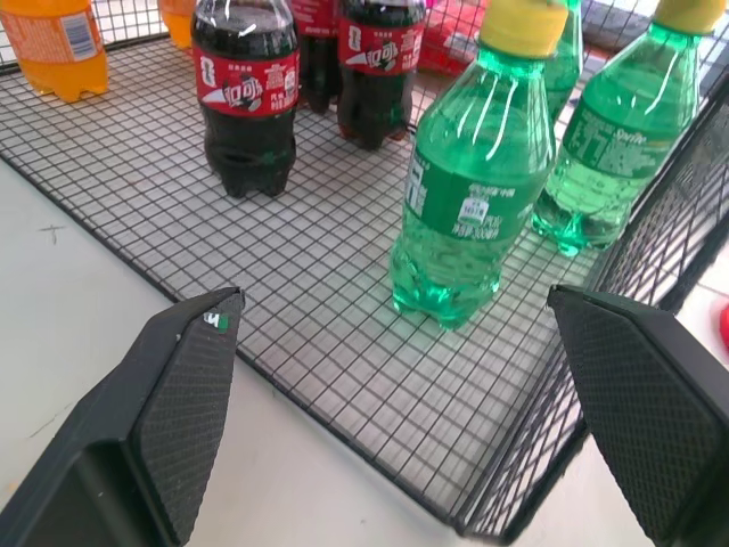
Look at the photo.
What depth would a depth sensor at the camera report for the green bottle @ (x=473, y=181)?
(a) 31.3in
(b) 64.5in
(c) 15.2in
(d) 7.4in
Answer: (d)
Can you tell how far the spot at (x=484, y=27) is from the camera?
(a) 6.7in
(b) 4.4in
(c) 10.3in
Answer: (a)
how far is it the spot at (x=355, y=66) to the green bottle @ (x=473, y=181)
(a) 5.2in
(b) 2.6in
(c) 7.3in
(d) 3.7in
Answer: (c)
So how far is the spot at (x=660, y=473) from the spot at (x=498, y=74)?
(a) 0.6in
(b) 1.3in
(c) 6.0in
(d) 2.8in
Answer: (c)
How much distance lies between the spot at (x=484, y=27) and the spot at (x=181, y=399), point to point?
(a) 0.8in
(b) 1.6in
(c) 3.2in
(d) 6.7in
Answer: (d)
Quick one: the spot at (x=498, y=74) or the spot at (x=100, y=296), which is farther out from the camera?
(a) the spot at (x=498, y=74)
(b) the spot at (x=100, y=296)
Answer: (b)
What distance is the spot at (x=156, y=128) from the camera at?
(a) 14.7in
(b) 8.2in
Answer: (a)
